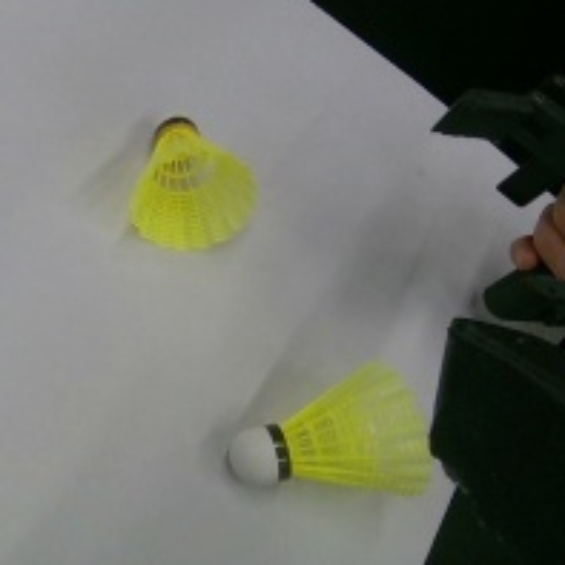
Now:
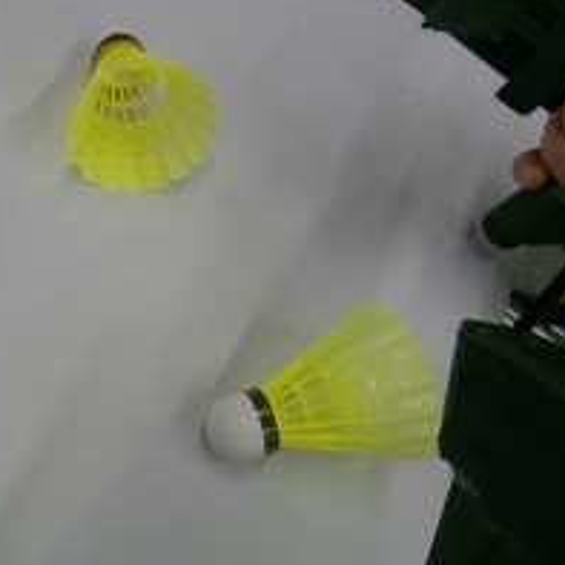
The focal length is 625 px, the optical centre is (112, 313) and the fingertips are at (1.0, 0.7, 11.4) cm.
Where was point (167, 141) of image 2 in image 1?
[212, 209]
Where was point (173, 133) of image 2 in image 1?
[218, 203]
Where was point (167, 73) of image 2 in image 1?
[217, 154]
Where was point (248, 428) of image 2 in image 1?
[265, 457]
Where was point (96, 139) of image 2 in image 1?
[153, 203]
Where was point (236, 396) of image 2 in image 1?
[257, 430]
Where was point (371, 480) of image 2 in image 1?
[369, 509]
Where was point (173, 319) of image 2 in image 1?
[207, 361]
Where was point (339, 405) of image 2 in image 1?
[344, 444]
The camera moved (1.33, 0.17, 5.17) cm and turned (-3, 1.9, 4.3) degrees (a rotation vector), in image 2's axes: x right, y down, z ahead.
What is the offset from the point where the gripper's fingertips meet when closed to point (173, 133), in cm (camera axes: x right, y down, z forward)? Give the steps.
Match in image 1: (218, 203)
Lens distortion: small
Corrected for the turn = (218, 203) rotated by (3, -1.9, -4.3) degrees = (188, 163)
Disparity in y = 163 - 133 = 30 px
Pixels from centre = 163 - 313 = -150 px
Depth = (focal length * move down - pixels from centre * move ahead) / disparity = (625 * 0.17 - (-150) * 5.17) / 30 = (106.25 - (-775.5)) / 30 = 881.75 / 30 = 29.4 cm
Right of the camera = (x - centre x) * depth / focal length = (173 - 112) * 29.4 / 625 = 2.9 cm
Down from the camera = (y - centre y) * depth / focal length = (133 - 313) * 29.4 / 625 = -8.5 cm
Offset = (right, down, depth) - fingertips = (2.9, -8.5, 29.4) - (1.0, 0.7, 11.4) = (1.9, -9.2, 18.0) cm
Between the fingers? no
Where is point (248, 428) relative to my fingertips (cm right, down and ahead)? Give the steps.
Match in image 1: (265, 457)
Lens distortion: small
Corrected for the turn = (265, 457) rotated by (3, -1.9, -4.3) degrees = (251, 411)
Disparity in y = 411 - 428 = -17 px
Pixels from centre = 411 - 313 = 98 px
Depth = (focal length * move down - pixels from centre * move ahead) / disparity = (625 * 0.17 - 98 * 5.17) / (-17) = (106.25 - 506.66) / (-17) = -400.41 / (-17) = 23.6 cm
Right of the camera = (x - centre x) * depth / focal length = (248 - 112) * 23.6 / 625 = 5.1 cm
Down from the camera = (y - centre y) * depth / focal length = (428 - 313) * 23.6 / 625 = 4.3 cm
Offset = (right, down, depth) - fingertips = (5.1, 4.3, 23.6) - (1.0, 0.7, 11.4) = (4.1, 3.6, 12.2) cm
Between the fingers? no
